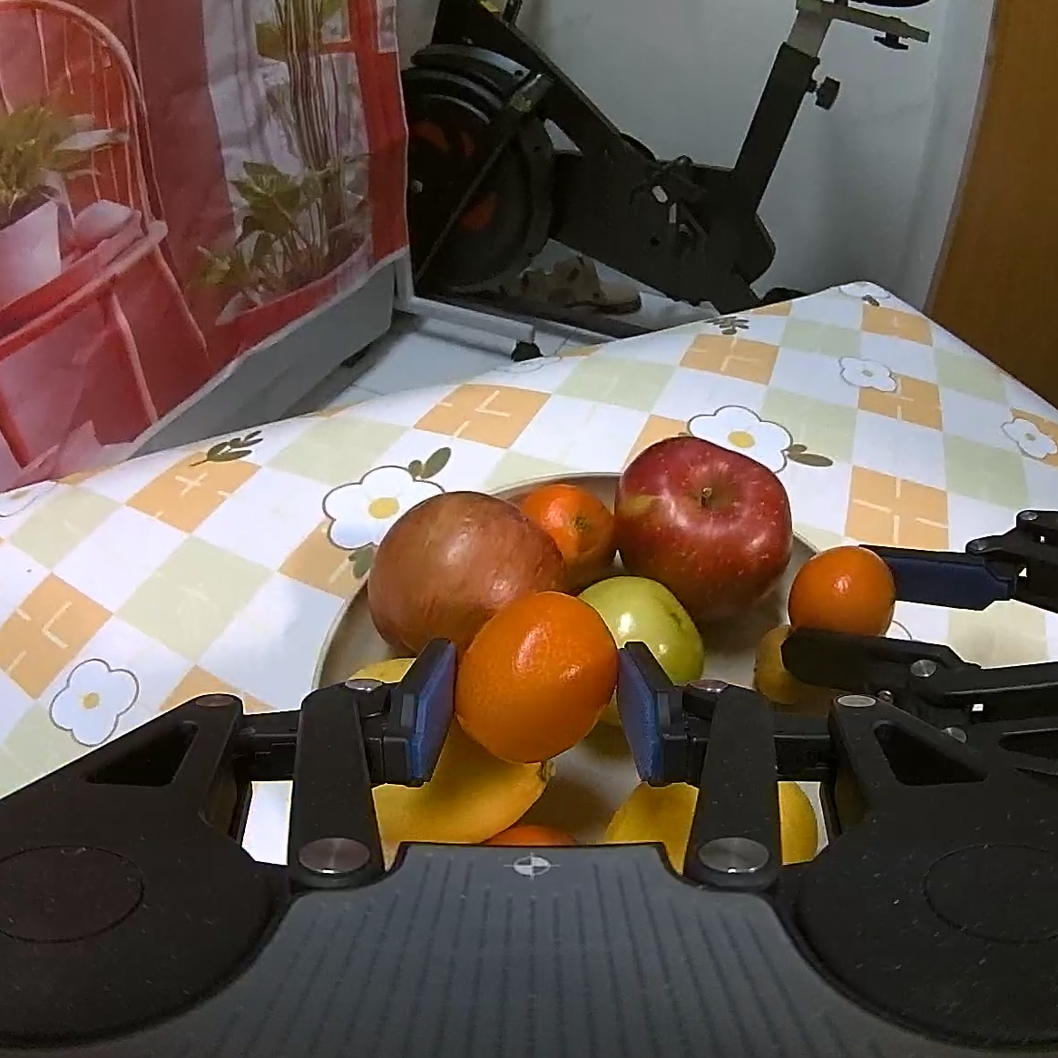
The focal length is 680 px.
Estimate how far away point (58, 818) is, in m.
0.057
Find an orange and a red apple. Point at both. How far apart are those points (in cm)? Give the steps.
Orange: at (539, 670), depth ≈ 13.7 cm
Red apple: at (700, 523), depth ≈ 21.7 cm
Offset in the image plane ≈ 6.0 cm
Depth offset = 21.7 − 13.7 = 8.0 cm
Distance = √(offset in the image plane² + depth offset²) = √(6.0² + 8.0²) = 10.0 cm
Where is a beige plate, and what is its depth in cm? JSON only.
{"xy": [594, 777], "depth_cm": 20.5}
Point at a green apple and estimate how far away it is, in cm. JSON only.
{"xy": [640, 609], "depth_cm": 20.1}
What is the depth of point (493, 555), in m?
0.203
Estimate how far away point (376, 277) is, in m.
1.166
